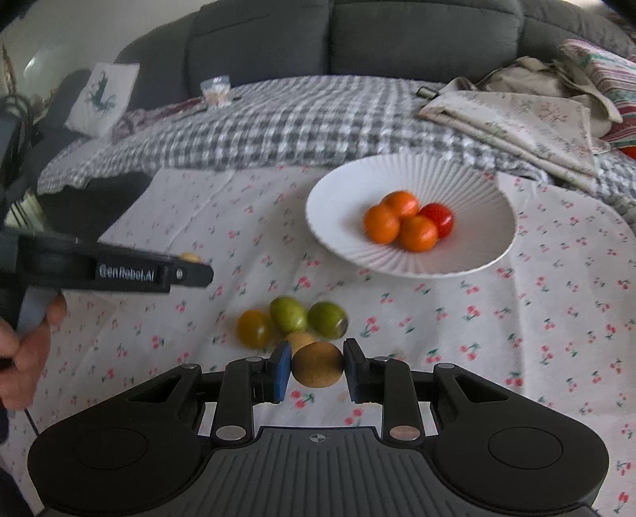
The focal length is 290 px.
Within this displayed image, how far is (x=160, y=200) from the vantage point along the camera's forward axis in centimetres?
44.9

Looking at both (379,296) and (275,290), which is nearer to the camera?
(379,296)

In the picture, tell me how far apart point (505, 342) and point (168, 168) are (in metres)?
0.606

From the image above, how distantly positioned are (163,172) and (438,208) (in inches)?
19.61

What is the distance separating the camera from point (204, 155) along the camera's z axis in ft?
1.563

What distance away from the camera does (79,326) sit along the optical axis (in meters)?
0.277

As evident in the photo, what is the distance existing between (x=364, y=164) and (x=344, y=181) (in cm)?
4.0

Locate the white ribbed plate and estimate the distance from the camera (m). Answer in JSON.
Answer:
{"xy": [469, 254], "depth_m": 0.236}

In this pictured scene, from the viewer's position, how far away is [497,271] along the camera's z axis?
9.88 inches

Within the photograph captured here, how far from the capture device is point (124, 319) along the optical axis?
275mm

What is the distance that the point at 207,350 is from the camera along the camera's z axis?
0.770 feet

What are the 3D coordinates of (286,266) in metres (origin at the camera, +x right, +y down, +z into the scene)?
(-0.032, -0.008, 0.292)

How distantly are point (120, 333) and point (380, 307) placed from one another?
0.877 feet

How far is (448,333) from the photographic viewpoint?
8.47 inches

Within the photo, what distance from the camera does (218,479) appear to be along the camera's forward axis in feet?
0.139

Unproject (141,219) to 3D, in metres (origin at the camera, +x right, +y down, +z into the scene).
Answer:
(-0.289, -0.091, 0.417)

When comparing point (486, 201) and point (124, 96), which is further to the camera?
point (124, 96)

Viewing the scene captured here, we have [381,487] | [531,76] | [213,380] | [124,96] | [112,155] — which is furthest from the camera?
[124,96]
